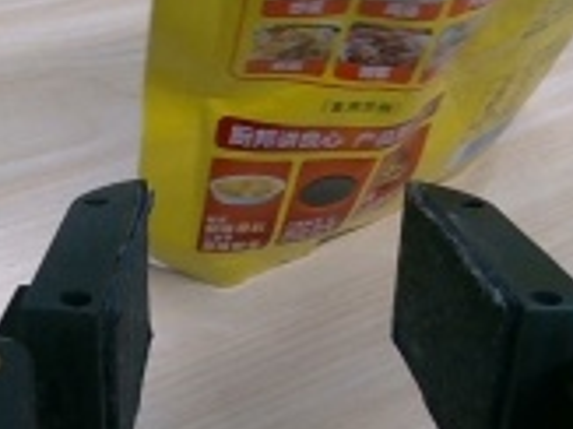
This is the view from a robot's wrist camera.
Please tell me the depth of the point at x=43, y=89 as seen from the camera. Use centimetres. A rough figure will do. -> 21 cm.
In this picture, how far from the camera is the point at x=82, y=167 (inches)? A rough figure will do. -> 8 in.
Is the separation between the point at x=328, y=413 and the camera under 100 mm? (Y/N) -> N.
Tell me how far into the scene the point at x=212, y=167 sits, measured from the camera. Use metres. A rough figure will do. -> 0.15 m.
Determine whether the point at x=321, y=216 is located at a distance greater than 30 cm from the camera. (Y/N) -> N.
